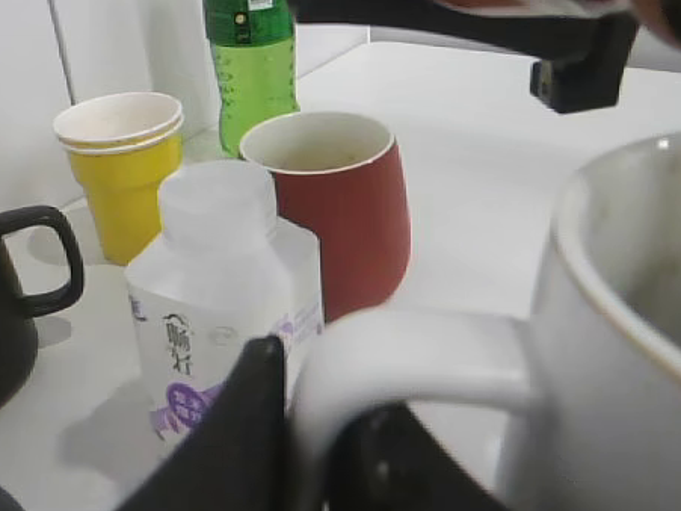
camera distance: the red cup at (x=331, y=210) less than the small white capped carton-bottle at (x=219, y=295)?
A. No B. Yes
A
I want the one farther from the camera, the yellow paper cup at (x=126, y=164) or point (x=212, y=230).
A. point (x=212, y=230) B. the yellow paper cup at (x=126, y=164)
B
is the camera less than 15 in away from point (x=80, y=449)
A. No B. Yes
B
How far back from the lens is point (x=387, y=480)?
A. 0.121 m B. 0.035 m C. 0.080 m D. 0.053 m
C
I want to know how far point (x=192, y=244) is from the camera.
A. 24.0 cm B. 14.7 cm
A
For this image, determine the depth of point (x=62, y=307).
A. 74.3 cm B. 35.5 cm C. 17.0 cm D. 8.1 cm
B
